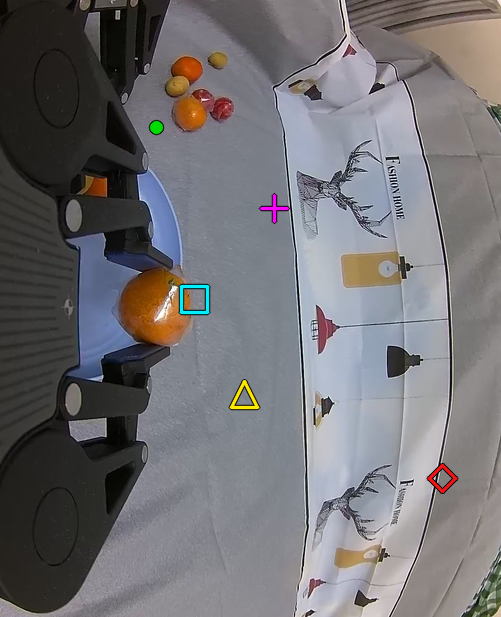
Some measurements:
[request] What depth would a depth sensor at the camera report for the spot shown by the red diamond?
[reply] It's 0.449 m away.
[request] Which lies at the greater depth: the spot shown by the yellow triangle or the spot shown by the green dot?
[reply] The spot shown by the yellow triangle is more distant.
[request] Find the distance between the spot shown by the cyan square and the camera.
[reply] I'd say 0.318 m.
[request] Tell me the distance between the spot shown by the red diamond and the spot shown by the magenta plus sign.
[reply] Just about 0.579 m.
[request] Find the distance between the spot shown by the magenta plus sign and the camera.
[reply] It's 0.441 m away.
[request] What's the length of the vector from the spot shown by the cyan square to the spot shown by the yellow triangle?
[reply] Straight line: 0.132 m.
